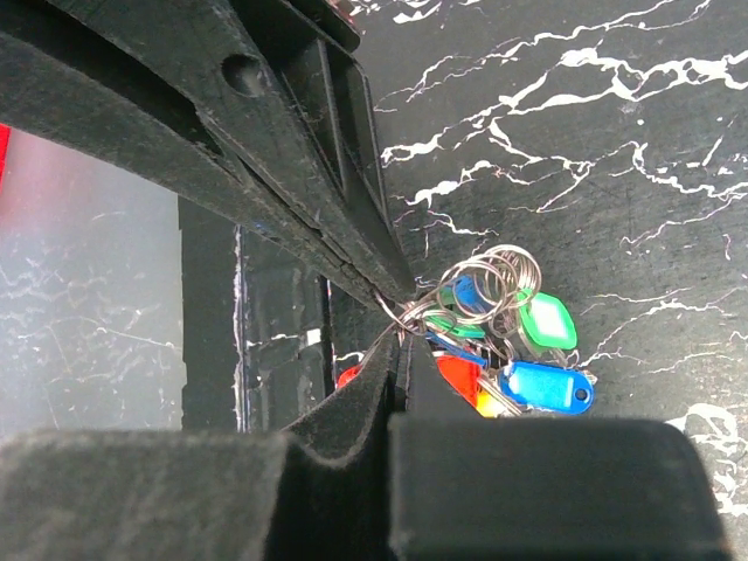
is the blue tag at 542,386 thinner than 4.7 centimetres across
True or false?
true
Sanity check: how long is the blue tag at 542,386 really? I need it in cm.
5 centimetres
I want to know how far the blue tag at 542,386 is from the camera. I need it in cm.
26 centimetres
